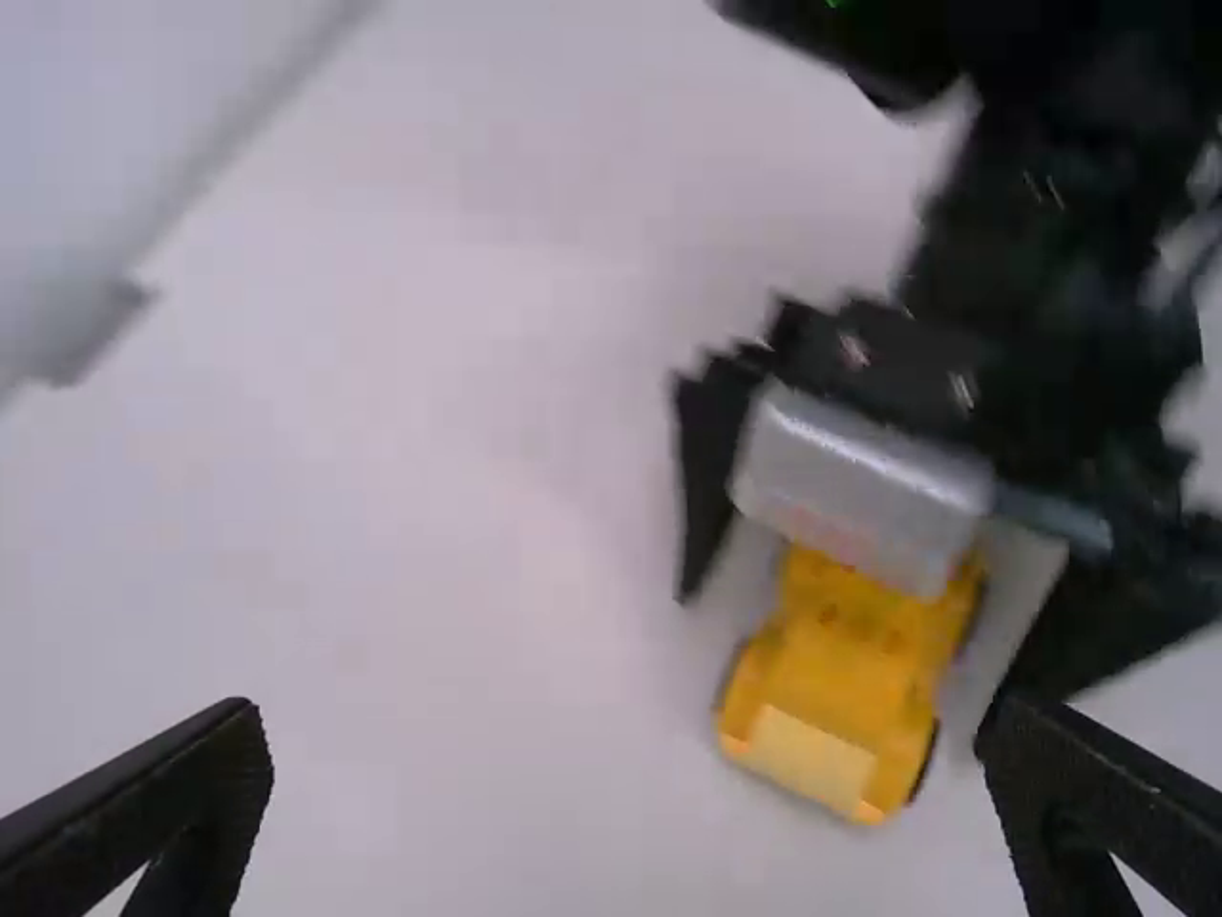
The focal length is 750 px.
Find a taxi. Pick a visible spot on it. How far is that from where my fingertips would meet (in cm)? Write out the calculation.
Where the fingertips would meet: pixel (631, 736), depth ≈ 9.5 cm
Taxi: pixel (842, 677), depth ≈ 21.3 cm
Ahead = object depth - fingertip depth = 21.3 - 9.5 = 11.8 cm
Right of the fingertips ≈ 6.1 cm
Down from the fingertips ≈ 2.6 cm
Total distance = √(ahead² + right² + down²) = √(11.8² + 6.1² + 2.6²) = 13.5 cm
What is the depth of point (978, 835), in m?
0.22
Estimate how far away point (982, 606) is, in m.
0.25
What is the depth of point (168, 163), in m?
0.41
